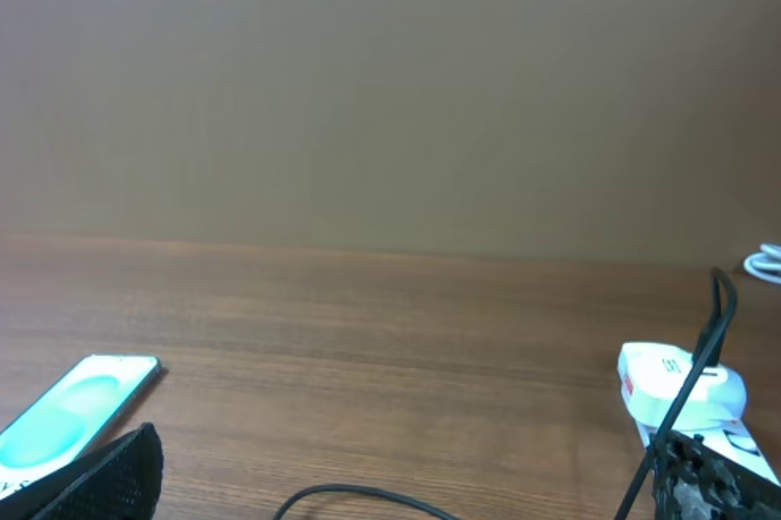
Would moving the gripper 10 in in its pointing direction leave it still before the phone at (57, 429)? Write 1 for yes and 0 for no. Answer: 0
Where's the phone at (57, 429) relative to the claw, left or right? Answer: Hmm, left.
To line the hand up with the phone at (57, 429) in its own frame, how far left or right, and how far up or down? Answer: Shift 9.6 in to the left and 6.9 in down.
